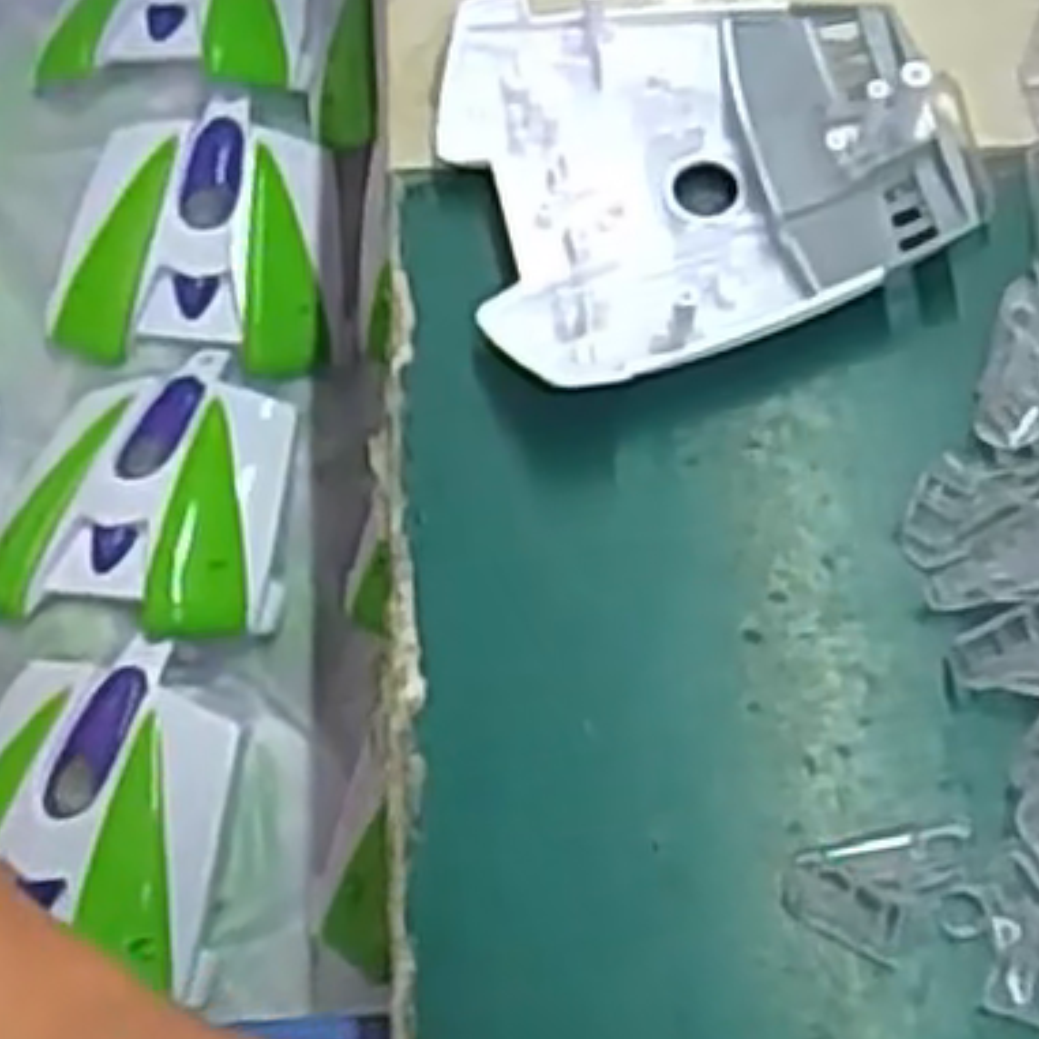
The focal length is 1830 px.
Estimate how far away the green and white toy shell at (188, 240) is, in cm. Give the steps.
Edge pixels: (53, 287), (331, 285)
Physical size ≈ 9.5 cm
Size in the image = √((331 - 53)² + (287 - 285)²) = 278 px
Depth = focal length · physical size / size in the image = 1830 · 9.5 / 278 = 62.5 cm
